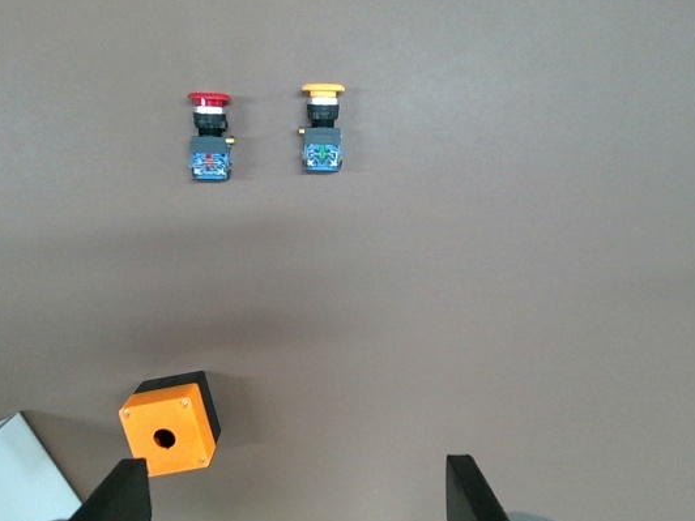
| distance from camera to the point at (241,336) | 524 mm |
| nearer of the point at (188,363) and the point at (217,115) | the point at (217,115) |
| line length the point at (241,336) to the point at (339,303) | 109 mm |
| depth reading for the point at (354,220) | 505 mm |
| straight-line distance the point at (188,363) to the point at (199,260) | 113 mm |
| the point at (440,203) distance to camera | 504 mm |
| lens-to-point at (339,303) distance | 522 mm |
